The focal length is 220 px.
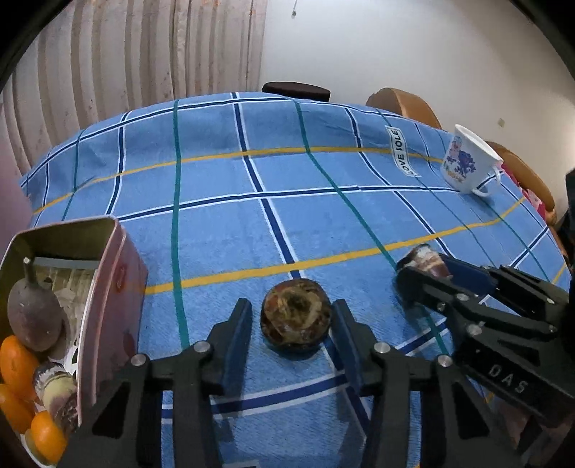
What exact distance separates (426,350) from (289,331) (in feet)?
0.322

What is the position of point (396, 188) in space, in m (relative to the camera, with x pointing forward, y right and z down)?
(0.241, 0.130, -0.073)

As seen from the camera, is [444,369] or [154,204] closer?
[444,369]

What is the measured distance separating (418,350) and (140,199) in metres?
0.265

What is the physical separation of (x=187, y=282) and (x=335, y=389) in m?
0.110

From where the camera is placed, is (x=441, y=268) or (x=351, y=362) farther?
(x=441, y=268)

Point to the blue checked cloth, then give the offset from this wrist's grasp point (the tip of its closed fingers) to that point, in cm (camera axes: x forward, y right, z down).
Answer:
(223,234), offset (3.1, -5.0, -4.5)

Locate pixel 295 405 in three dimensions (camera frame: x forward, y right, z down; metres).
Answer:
(0.093, 0.003, 0.081)

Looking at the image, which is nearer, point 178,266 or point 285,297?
point 285,297

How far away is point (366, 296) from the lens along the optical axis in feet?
0.465

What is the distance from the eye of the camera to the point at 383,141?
11.07 inches

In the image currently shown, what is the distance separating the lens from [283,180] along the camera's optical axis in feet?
0.706

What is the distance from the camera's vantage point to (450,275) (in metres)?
0.123

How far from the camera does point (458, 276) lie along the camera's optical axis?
0.417 ft

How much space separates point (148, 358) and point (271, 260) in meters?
0.102

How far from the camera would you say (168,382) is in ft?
0.203

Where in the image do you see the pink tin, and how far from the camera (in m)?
(104,281), 0.079 m

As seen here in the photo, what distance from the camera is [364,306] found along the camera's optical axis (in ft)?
0.448

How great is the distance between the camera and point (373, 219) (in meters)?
0.194
